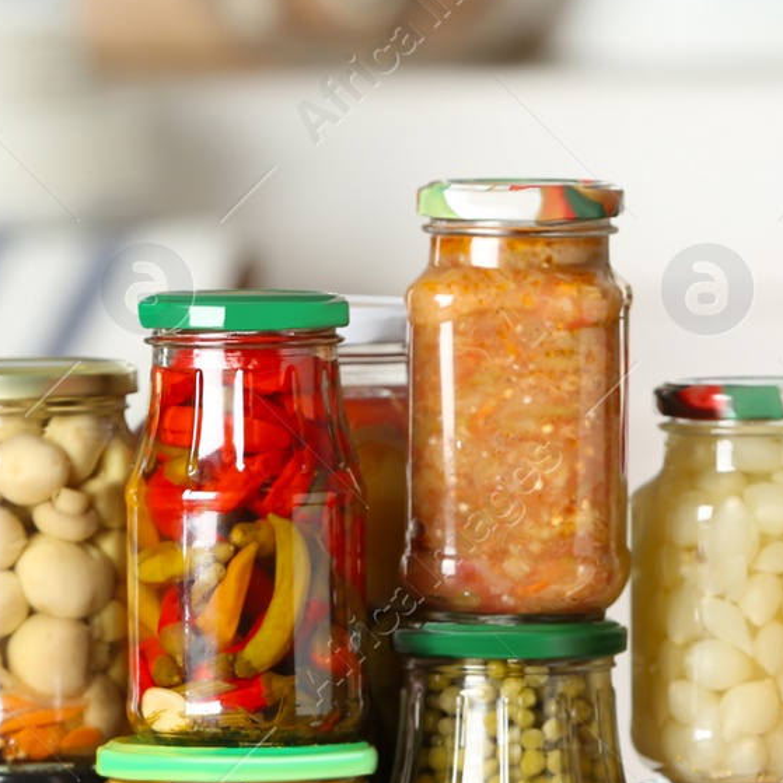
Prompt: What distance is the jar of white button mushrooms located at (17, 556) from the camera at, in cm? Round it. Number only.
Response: 119

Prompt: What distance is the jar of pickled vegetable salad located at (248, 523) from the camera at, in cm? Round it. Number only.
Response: 115

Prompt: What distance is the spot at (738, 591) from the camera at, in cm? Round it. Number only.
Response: 120

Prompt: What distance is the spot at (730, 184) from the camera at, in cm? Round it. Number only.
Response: 212

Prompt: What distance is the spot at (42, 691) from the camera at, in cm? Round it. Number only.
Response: 119

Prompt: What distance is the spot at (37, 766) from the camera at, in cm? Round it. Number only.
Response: 119

